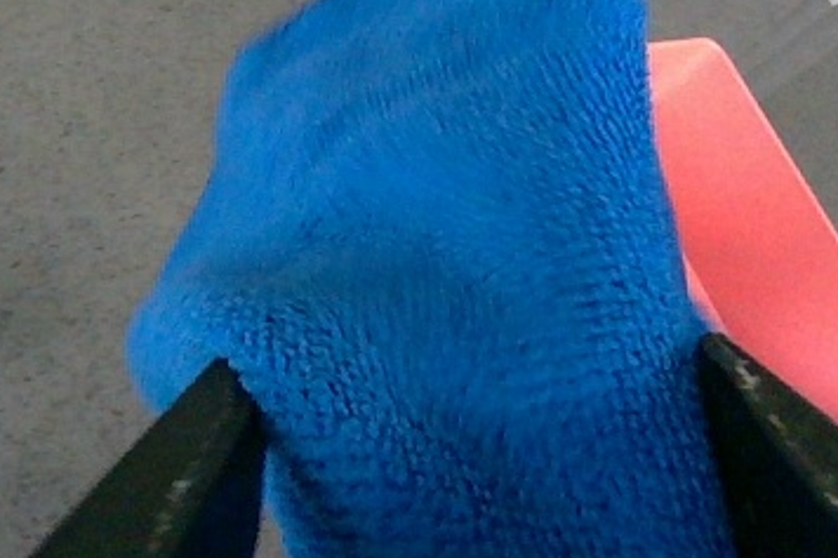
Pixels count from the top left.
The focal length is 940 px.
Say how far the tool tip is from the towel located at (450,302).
0.7 cm.
